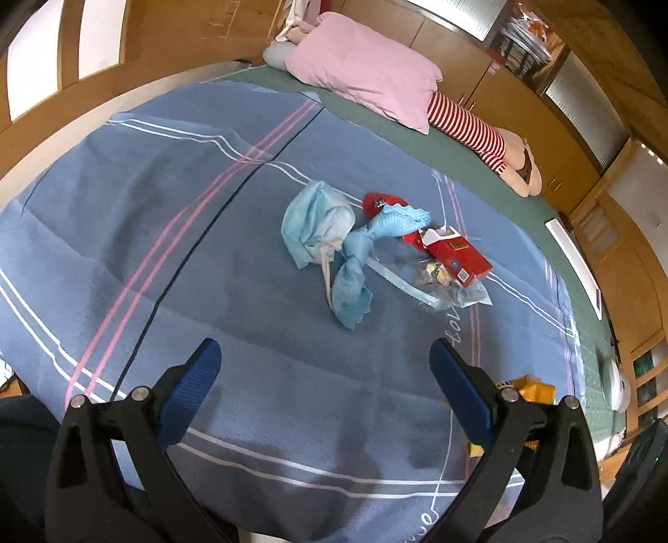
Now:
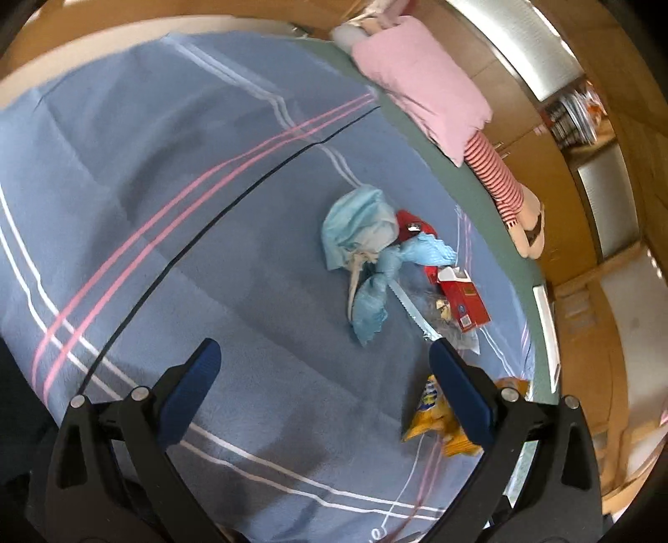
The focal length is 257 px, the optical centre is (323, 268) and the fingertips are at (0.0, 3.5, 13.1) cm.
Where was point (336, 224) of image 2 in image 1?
[294, 226]
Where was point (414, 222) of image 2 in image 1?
[381, 199]
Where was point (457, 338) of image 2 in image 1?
[463, 295]
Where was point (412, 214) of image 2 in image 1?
[380, 192]
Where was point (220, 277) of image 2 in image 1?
[200, 302]
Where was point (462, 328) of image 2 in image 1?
[462, 284]
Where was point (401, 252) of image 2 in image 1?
[368, 231]
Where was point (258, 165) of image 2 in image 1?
[215, 199]
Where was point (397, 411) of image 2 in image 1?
[411, 386]
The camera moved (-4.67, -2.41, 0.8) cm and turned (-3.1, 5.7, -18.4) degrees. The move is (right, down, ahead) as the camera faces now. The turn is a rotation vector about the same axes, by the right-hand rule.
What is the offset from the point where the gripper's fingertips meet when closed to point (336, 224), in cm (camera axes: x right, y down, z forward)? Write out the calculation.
In image 1: (294, 226)
Lens distortion: small
With the camera's turn undone = (294, 226) rotated by (3.1, -5.7, 18.4) degrees = (285, 200)
Disparity in x = 285 - 336 = -51 px
Pixels from centre = 285 - 323 = -38 px
Depth = (focal length · move right - pixels from centre · move ahead) / disparity = (257 · (-4.67) - (-38) · 0.8) / (-51) = (-1200.19 - (-30.4)) / (-51) = -1169.79 / (-51) = 22.9 cm
Right of the camera = (x - centre x) · depth / focal length = (336 - 323) · 22.9 / 257 = 1.2 cm
Down from the camera = (y - centre y) · depth / focal length = (224 - 268) · 22.9 / 257 = -3.9 cm
From the fingertips = (right, down, depth) - fingertips = (1.2, -3.9, 22.9) - (0.0, 3.5, 13.1) = (1.2, -7.4, 9.8) cm
Between the fingers? no
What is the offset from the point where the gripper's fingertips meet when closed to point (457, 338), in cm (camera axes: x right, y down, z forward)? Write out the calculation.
In image 1: (463, 295)
Lens distortion: too large to triangulate
Estimated depth ≈ 27.3 cm
Right of the camera ≈ 16.3 cm
Down from the camera ≈ 8.5 cm
From the fingertips = (right, down, depth) - fingertips = (16.3, 8.5, 27.3) - (0.0, 3.5, 13.1) = (16.3, 5.0, 14.2) cm
Between the fingers? no
